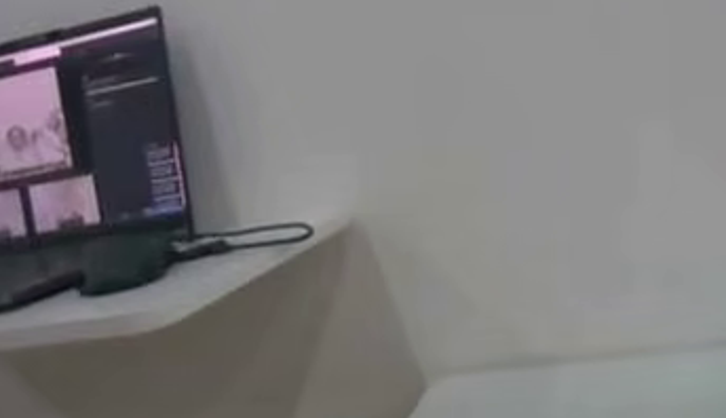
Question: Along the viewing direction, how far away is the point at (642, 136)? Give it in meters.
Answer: about 0.674 m

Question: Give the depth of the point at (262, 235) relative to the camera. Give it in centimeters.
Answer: about 70.5 cm

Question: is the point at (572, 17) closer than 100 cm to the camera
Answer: yes

